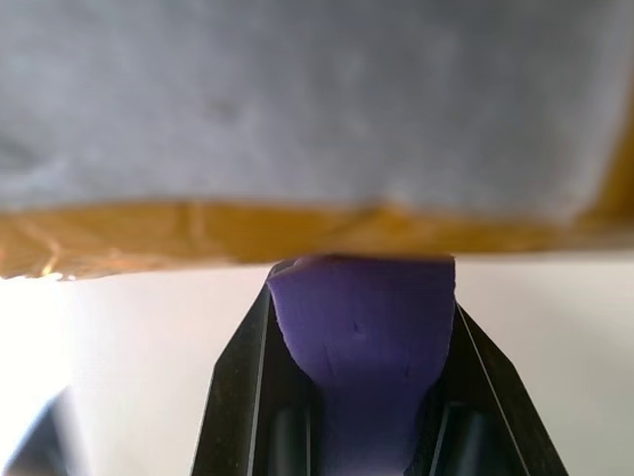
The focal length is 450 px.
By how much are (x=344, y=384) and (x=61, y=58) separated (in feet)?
0.21

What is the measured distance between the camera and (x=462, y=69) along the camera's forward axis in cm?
6.8

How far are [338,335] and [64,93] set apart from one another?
0.06 meters

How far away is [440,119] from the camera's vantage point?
72 mm

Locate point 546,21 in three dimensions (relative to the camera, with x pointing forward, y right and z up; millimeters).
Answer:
(67, 34, 32)

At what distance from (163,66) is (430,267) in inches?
1.92

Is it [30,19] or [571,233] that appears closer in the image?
[30,19]

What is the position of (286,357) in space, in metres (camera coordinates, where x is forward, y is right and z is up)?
(0.064, -0.004, -0.017)

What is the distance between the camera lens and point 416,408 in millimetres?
66

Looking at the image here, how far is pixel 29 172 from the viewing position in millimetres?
84

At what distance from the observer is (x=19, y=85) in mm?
69

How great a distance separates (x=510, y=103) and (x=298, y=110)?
0.03m

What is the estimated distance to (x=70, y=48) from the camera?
64 mm

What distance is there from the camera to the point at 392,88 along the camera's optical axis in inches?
2.71

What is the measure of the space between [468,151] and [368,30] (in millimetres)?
25

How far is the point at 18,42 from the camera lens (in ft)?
0.21

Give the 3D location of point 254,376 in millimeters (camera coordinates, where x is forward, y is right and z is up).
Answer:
(62, -9, -19)

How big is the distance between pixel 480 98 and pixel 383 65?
1.7 centimetres

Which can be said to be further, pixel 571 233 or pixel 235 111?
pixel 571 233

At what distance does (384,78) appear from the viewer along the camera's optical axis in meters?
0.07

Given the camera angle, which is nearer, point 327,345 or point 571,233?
point 327,345
